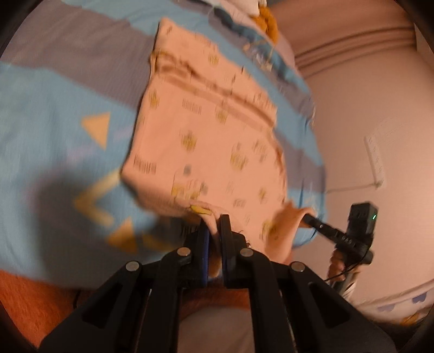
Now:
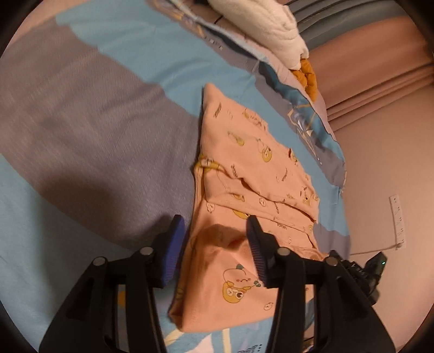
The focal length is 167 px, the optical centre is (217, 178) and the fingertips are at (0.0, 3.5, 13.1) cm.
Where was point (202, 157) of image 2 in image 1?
[155, 50]
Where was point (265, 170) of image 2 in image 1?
[213, 69]
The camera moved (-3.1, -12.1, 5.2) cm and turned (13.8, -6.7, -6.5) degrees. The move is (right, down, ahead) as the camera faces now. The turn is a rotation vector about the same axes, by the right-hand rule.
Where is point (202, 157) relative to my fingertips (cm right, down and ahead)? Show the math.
Match in image 1: (155, 50)
Lens distortion: too large to triangulate
Estimated depth ≈ 16.9 cm
Right of the camera = (x - centre x) × depth / focal length = (202 - 217) × 16.9 / 167 = -1.5 cm
Down from the camera = (y - centre y) × depth / focal length = (157 - 178) × 16.9 / 167 = -2.1 cm
Offset = (right, down, depth) - fingertips = (-1.5, -2.1, 16.9) - (0.0, 3.5, 13.1) = (-1.5, -5.6, 3.8) cm
Between the fingers? no
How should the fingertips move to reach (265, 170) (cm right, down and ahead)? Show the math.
Match in image 1: (213, 69)
Lens distortion: too large to triangulate
Estimated depth ≈ 26.1 cm
Right of the camera ≈ 7.7 cm
Down from the camera ≈ -1.3 cm
Offset = (right, down, depth) - fingertips = (7.7, -1.3, 26.1) - (0.0, 3.5, 13.1) = (7.7, -4.8, 13.0) cm
Between the fingers? no
